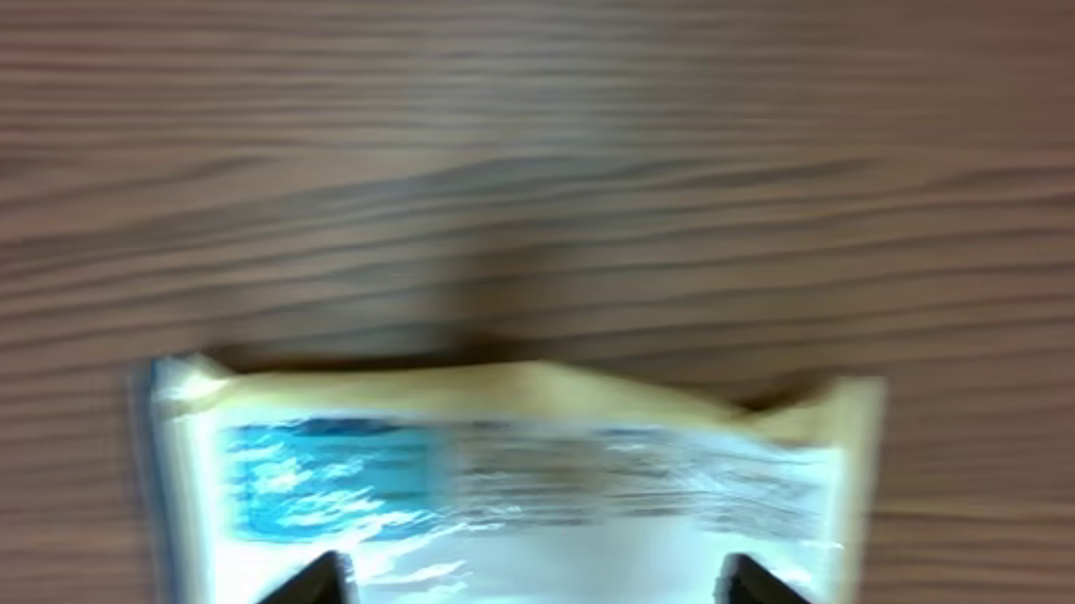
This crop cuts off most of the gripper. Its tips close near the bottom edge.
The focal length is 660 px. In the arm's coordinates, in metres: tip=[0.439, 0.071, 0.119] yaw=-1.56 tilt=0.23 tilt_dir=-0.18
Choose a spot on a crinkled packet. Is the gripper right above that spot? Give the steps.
Crinkled packet: pixel (534, 494)
Going straight down, the gripper lands at: (516, 381)
Offset right in the picture ≈ 0.006 m
Offset up in the picture ≈ -0.036 m
Picture right, in the arm's axes = (cos(yaw), sin(yaw)) = (cos(-1.56), sin(-1.56)) = (0.011, -1.000)
Picture up, in the arm's axes = (-sin(yaw), cos(yaw)) = (1.000, 0.011)
Move = offset right * picture right + offset up * picture up = 0.006 * (0.011, -1.000) + (-0.036) * (1.000, 0.011) = (-0.036, -0.006) m
Target = tip + move = (0.439, 0.071) + (-0.036, -0.006) = (0.403, 0.065) m
Length of the move = sqrt((-0.036)^2 + (-0.006)^2) = 0.036 m
Lined up (within 0.02 m)? 0.036 >= 0.02, so no
